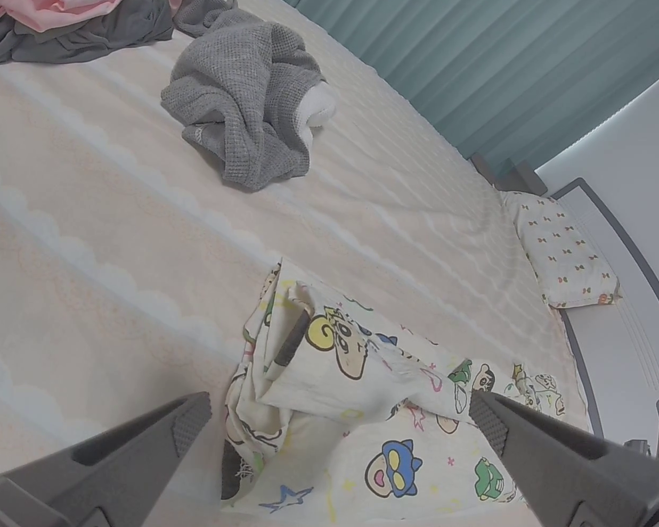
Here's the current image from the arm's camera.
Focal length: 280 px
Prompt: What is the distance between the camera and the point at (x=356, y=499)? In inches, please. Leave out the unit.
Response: 5

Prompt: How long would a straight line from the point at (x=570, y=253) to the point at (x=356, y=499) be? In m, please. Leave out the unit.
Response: 1.29

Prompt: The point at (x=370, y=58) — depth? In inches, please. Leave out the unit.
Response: 46

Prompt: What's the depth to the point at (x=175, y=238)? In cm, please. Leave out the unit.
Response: 17

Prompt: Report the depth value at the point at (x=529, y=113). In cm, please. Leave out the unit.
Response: 123

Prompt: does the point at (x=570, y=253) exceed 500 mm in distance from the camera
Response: Yes.

